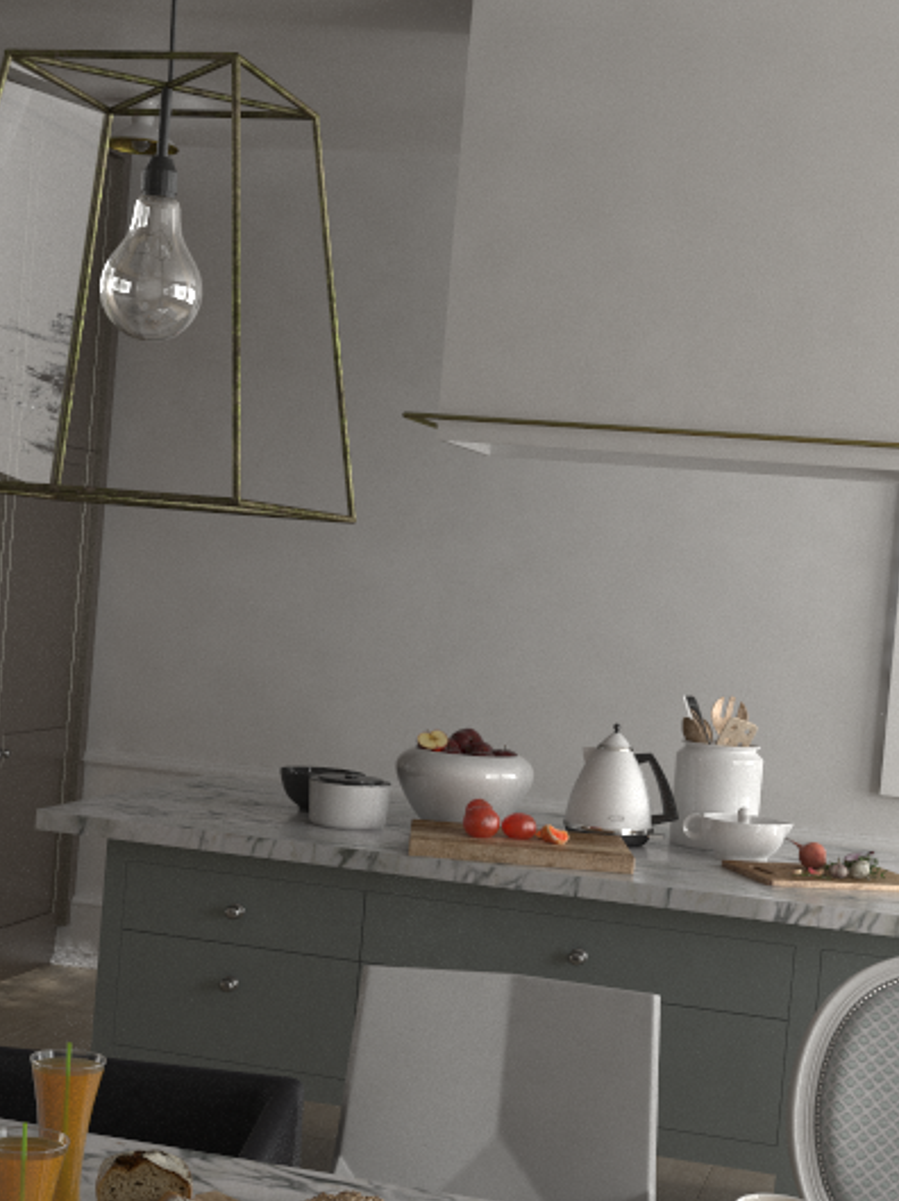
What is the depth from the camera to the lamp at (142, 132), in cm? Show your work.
Edge pixels: (110, 144), (182, 143)
Physical size parallel to the image plane ≈ 18.6 cm
Size in the image = √((182 - 110)² + (144 - 143)²) = 72 px
Focal length ≈ 2010 px
Distance from the camera = focal length · physical size / size in the image = 2010 · 18.6 / 72 = 519.2 cm
